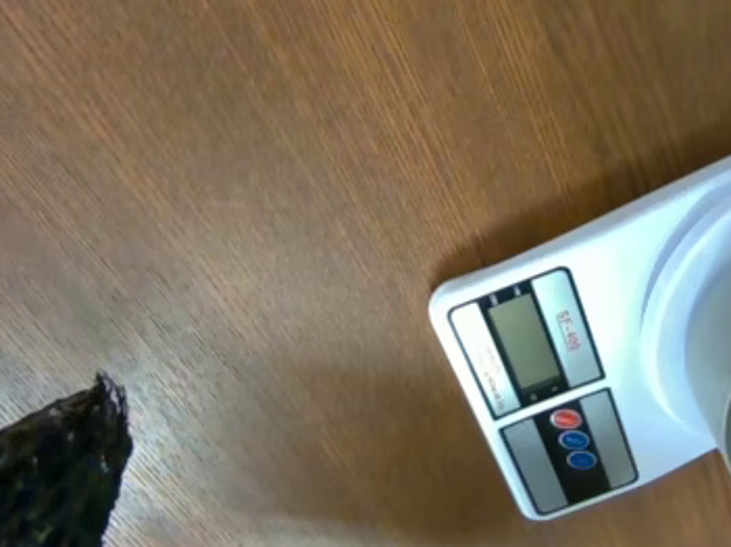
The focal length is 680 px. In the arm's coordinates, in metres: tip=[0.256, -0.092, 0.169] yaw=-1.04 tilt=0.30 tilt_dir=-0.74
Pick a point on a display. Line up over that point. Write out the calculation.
Display: pixel (517, 319)
Going straight down, the gripper lands at: (317, 119)
Error right in the image ≈ 0.078 m
Error up in the image ≈ -0.089 m
Image right, in the arm's axes = (cos(yaw), sin(yaw)) = (cos(-1.04), sin(-1.04)) = (0.506, -0.862)
Image up, in the arm's axes = (-sin(yaw), cos(yaw)) = (0.862, 0.506)
Move = error right × image right + error up × image up = 0.078 × (0.506, -0.862) + (-0.089) × (0.862, 0.506) = (-0.037, -0.112) m
New position = tip + move = (0.256, -0.092) + (-0.037, -0.112) = (0.219, -0.204) m
Length of the move = √((-0.037)² + (-0.112)²) = 0.118 m
Lined up already (within 0.02 m)? 0.118 ≥ 0.02, so no
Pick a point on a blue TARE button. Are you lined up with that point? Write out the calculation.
Blue TARE button: pixel (582, 458)
Going straight down, the gripper lands at: (317, 119)
Error right in the image ≈ 0.116 m
Error up in the image ≈ -0.176 m
Image right, in the arm's axes = (cos(yaw), sin(yaw)) = (cos(-1.04), sin(-1.04)) = (0.506, -0.862)
Image up, in the arm's axes = (-sin(yaw), cos(yaw)) = (0.862, 0.506)
Move = error right × image right + error up × image up = 0.116 × (0.506, -0.862) + (-0.176) × (0.862, 0.506) = (-0.093, -0.189) m
New position = tip + move = (0.256, -0.092) + (-0.093, -0.189) = (0.163, -0.281) m
Length of the move = √((-0.093)² + (-0.189)²) = 0.211 m
Lined up (within 0.02 m)? 0.211 ≥ 0.02, so no
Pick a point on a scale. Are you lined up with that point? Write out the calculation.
Scale: pixel (563, 321)
Going straight down, the gripper lands at: (317, 119)
Error right in the image ≈ 0.098 m
Error up in the image ≈ -0.091 m
Image right, in the arm's axes = (cos(yaw), sin(yaw)) = (cos(-1.04), sin(-1.04)) = (0.506, -0.862)
Image up, in the arm's axes = (-sin(yaw), cos(yaw)) = (0.862, 0.506)
Move = error right × image right + error up × image up = 0.098 × (0.506, -0.862) + (-0.091) × (0.862, 0.506) = (-0.029, -0.131) m
New position = tip + move = (0.256, -0.092) + (-0.029, -0.131) = (0.227, -0.223) m
Length of the move = √((-0.029)² + (-0.131)²) = 0.134 m
Lined up (within 0.02 m)? 0.134 ≥ 0.02, so no
